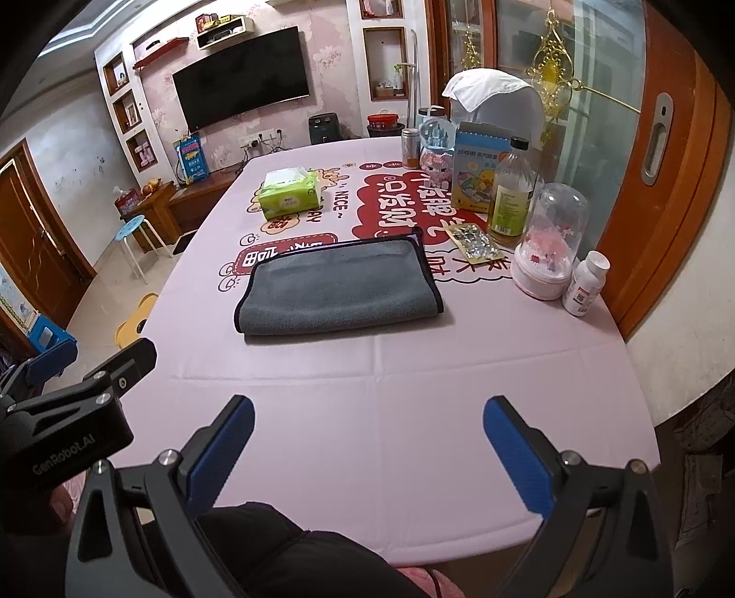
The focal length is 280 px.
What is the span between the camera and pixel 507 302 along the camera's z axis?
0.395 metres

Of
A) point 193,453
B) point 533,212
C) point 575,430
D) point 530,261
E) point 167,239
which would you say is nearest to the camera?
point 193,453

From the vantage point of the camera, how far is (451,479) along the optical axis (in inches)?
10.11

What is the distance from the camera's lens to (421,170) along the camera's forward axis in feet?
2.277

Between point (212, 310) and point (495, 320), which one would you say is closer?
point (495, 320)

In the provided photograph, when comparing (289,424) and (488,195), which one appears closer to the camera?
(289,424)

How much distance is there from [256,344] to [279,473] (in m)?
0.191

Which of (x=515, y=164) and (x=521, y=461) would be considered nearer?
(x=521, y=461)

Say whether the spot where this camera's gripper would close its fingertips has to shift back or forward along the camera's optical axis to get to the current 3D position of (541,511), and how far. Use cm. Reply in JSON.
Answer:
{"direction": "back", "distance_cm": 7.3}

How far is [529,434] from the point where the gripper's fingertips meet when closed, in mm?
74

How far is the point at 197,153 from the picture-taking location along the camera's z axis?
1.837m

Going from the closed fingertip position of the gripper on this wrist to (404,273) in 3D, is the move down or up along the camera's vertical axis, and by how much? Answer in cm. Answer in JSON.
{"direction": "up", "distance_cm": 10.3}

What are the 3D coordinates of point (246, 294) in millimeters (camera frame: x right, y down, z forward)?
(-201, -36, 430)

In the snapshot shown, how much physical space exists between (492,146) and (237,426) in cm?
56.5

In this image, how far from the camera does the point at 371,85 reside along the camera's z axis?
1.576m

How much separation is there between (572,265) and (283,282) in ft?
1.577

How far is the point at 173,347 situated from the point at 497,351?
0.515m

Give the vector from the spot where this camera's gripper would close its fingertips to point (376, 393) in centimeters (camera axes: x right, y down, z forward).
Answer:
(0.7, 5.6, 20.1)

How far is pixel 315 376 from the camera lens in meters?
0.351

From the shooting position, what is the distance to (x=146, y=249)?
2.050 metres

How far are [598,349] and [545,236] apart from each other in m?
0.193

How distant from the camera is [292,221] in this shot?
1.922ft

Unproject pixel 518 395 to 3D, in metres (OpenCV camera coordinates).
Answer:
(0.186, 0.098, 0.306)

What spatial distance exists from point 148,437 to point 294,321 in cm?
30.5

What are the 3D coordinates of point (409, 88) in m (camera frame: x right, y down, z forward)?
(0.296, -1.689, 1.559)

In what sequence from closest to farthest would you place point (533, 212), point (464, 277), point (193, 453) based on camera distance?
point (193, 453)
point (533, 212)
point (464, 277)

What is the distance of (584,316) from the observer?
1.189 ft
